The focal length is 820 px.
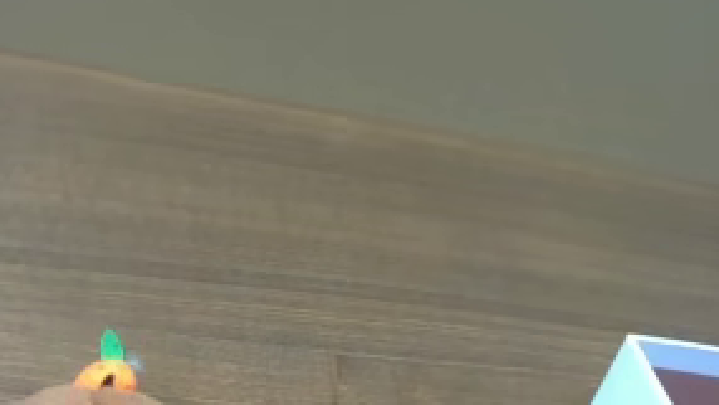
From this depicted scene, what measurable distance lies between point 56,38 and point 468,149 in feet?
1.02

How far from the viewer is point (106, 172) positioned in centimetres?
46.8

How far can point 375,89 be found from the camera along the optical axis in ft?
2.03

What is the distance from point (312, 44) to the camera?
59.6 centimetres

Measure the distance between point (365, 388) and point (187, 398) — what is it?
3.17 inches

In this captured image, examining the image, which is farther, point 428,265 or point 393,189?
point 393,189

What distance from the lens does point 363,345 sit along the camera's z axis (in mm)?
393

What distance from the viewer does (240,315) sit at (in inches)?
15.31

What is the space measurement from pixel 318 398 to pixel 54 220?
0.560 feet

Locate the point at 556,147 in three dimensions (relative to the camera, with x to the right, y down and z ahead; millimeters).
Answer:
(158, -44, 658)

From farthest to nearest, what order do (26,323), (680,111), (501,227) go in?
(680,111) > (501,227) > (26,323)

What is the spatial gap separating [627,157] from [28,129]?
0.45m

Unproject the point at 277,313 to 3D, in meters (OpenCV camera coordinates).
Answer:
(-0.040, 0.054, 0.397)

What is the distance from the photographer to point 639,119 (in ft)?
2.14

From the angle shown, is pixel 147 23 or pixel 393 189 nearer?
pixel 393 189

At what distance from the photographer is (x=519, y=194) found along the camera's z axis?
58.2 cm

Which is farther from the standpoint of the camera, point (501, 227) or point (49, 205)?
point (501, 227)

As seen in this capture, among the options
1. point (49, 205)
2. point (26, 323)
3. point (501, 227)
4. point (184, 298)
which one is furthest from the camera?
point (501, 227)

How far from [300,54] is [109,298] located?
0.916 feet

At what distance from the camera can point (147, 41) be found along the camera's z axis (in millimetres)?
584

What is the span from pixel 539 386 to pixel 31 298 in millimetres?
243

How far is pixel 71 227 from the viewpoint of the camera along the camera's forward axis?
0.41 m

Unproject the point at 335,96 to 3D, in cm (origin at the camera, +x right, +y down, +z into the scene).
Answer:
(-1.8, -7.9, 61.9)
